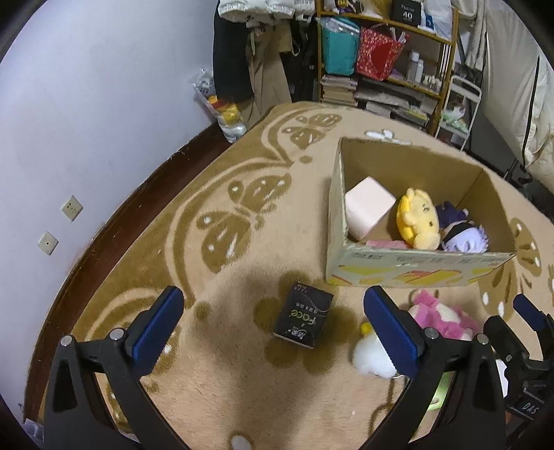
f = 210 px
How far away from the viewer does the surface at (x=231, y=113) sit? I need it in centimeters. No need to be exact. Number only. Answer: 103
Estimate the distance that separates the surface at (x=298, y=173) and the surface at (x=195, y=336). I need it in centimeters. No need to be exact. Number only. Answer: 29
Who's farther from the camera here, the surface at (x=250, y=212) or the surface at (x=373, y=191)? Answer: surface at (x=250, y=212)
Pick the nearer of the surface at (x=195, y=336) and the surface at (x=191, y=238). Answer: surface at (x=195, y=336)
Quick one: depth of the surface at (x=196, y=270)? I need it in centimeters. No need to be exact. Number only. Answer: 28
What's the 3D distance the surface at (x=231, y=113) to the surface at (x=250, y=212)? I need it in centimeters. No need to be exact. Number only. Answer: 93
